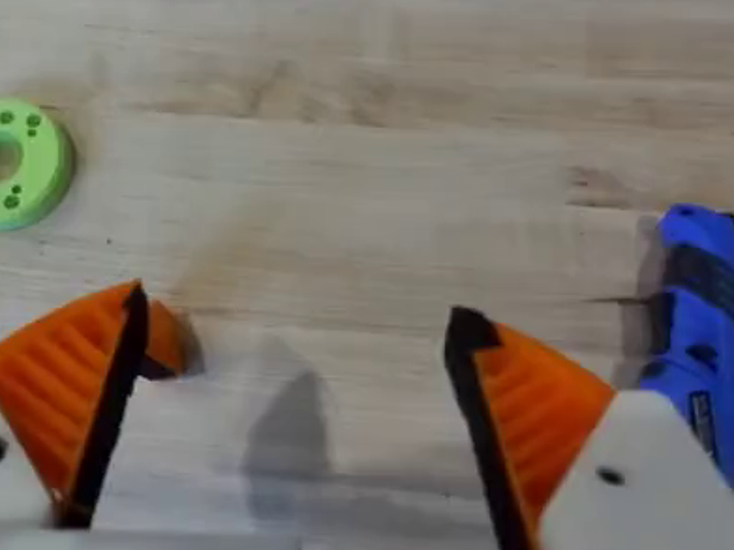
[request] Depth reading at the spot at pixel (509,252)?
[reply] about 432 mm
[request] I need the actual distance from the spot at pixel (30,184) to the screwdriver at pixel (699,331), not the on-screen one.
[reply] about 396 mm
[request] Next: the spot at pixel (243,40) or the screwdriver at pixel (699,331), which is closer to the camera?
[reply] the screwdriver at pixel (699,331)
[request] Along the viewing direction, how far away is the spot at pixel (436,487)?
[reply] about 393 mm
